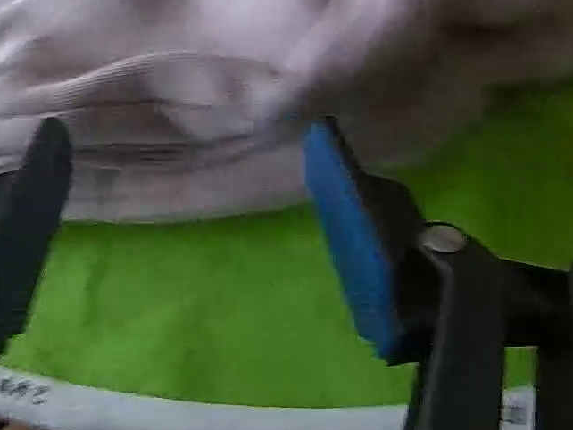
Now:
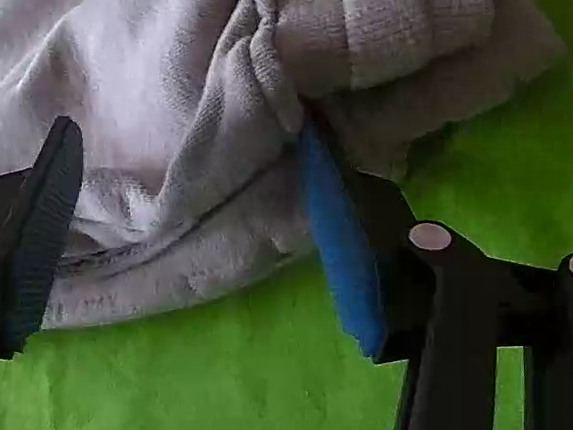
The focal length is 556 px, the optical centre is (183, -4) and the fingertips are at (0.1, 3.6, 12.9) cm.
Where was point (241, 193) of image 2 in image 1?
[367, 92]
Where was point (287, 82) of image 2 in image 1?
[430, 7]
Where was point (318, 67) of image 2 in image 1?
out of view
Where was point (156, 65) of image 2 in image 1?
out of view
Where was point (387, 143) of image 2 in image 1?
[483, 81]
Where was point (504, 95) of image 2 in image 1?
out of view
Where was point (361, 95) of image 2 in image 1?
[470, 35]
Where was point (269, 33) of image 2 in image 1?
out of view
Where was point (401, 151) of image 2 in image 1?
[483, 95]
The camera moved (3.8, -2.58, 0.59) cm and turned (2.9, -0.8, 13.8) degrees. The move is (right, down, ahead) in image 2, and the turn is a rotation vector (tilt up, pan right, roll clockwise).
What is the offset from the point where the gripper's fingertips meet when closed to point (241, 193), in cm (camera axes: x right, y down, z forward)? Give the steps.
Match in image 1: (367, 92)
Lens distortion: small
Corrected for the turn = (367, 92) rotated by (-2.9, 0.8, -13.8) degrees = (398, 73)
Parallax in x = 398 - 241 = 157 px
Pixels from centre = 398 - 183 = 215 px
Depth = (focal length * move right - pixels from centre * move ahead) / parallax = (556 * 3.8 - 215 * 0.59) / 157 = (2112.8 - 126.85) / 157 = 1985.95 / 157 = 12.6 cm
Right of the camera ≈ 1.4 cm
Down from the camera ≈ 4.7 cm
Offset = (right, down, depth) - fingertips = (1.4, 4.7, 12.6) - (0.1, 3.6, 12.9) = (1.3, 1.1, -0.3) cm
Would the fingertips close on that exact spot? yes
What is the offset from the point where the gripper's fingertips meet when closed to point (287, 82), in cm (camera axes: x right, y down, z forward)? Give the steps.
Match in image 1: (430, 7)
Lens distortion: too large to triangulate
Depth ≈ 11.4 cm
Right of the camera = (x - centre x) * depth / focal length = (287 - 183) * 11.4 / 556 = 2.1 cm
Down from the camera = (y - centre y) * depth / focal length = (82 - (-4)) * 11.4 / 556 = 1.8 cm
Offset = (right, down, depth) - fingertips = (2.1, 1.8, 11.4) - (0.1, 3.6, 12.9) = (2.0, -1.8, -1.5) cm
Would the fingertips close on that exact spot? no
